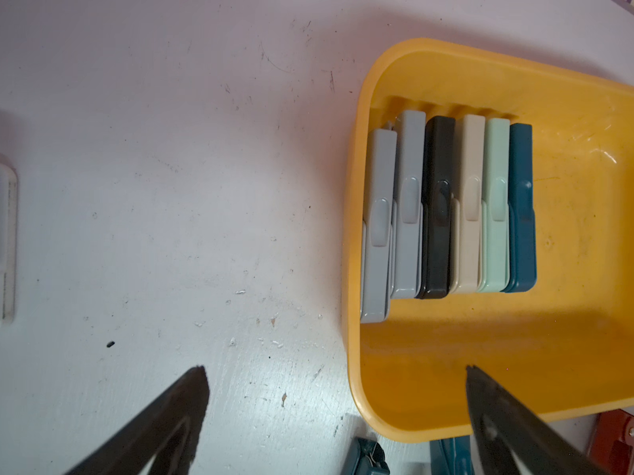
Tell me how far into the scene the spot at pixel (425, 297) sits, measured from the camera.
Relative to the camera, the spot at pixel (425, 297) sits at a depth of 21.5 cm.
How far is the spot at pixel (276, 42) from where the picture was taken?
From the lens, the spot at pixel (276, 42) is about 21.5 cm away.
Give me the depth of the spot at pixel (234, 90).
Relative to the camera, the spot at pixel (234, 90) sits at a depth of 21.1 cm.
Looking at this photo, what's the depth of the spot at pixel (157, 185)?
The spot at pixel (157, 185) lies at roughly 20.3 cm from the camera.
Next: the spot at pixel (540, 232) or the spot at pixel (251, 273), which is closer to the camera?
The nearer to the camera, of the spot at pixel (540, 232) and the spot at pixel (251, 273), is the spot at pixel (251, 273).
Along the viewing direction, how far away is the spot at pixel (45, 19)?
Looking through the camera, the spot at pixel (45, 19) is about 18.8 cm away.
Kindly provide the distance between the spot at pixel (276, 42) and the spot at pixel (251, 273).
The segment joining the spot at pixel (276, 42) and the spot at pixel (251, 273) has a length of 17.6 cm.
